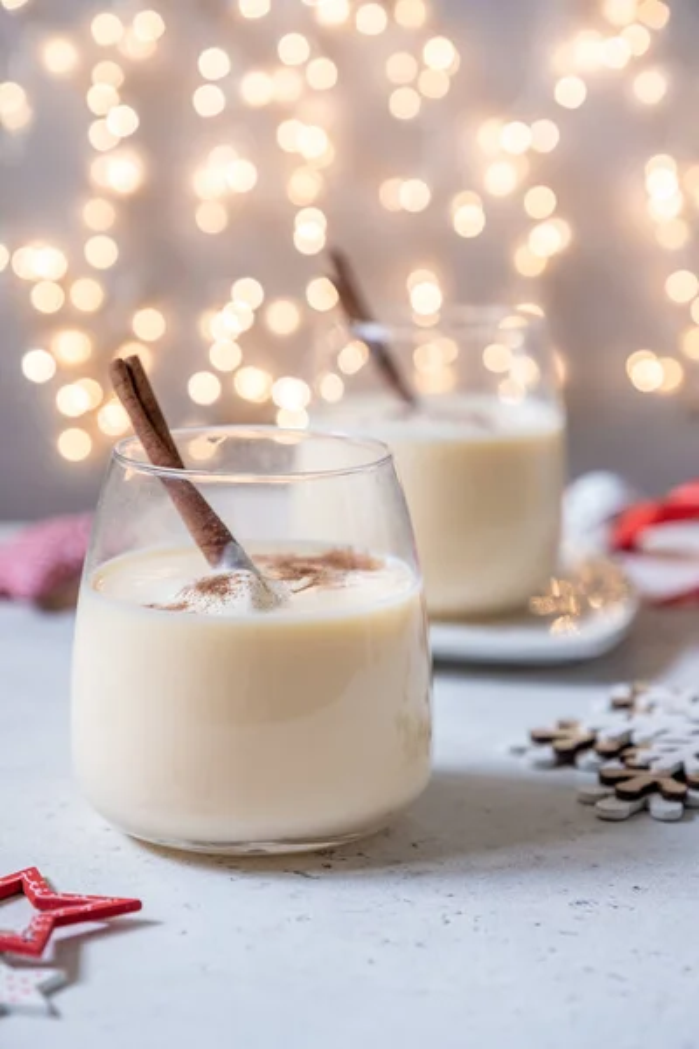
- Any idea how wide the clear drinking glass located at <245, 668> is? Reply in plain English.
- In reality, the clear drinking glass located at <245, 668> is 0.083m wide.
- wondering how long the glass rim located at <256, 434> is
Reply in plain English.
- The longest visible dimension of the glass rim located at <256, 434> is 0.070m.
- What's the depth of the cinnamon stick located at <172, 460> in this frame? Reply in plain English.
- The photo places the cinnamon stick located at <172, 460> at a depth of 0.600m.
- What is the Euclidean distance between the white ceramic plate located at <549, 621> and the clear drinking glass located at <245, 668>? Reply in plain English.
- The real-world distance between the white ceramic plate located at <549, 621> and the clear drinking glass located at <245, 668> is approximately 0.232m.
- Depth estimate for the glass rim located at <256, 434>, please. Reply in plain English.
- The glass rim located at <256, 434> appears at a camera distance of 0.621m.
- Camera distance of the clear drinking glass located at <245, 668>? Reply in plain English.
- The camera sees the clear drinking glass located at <245, 668> at a depth of 0.574m.
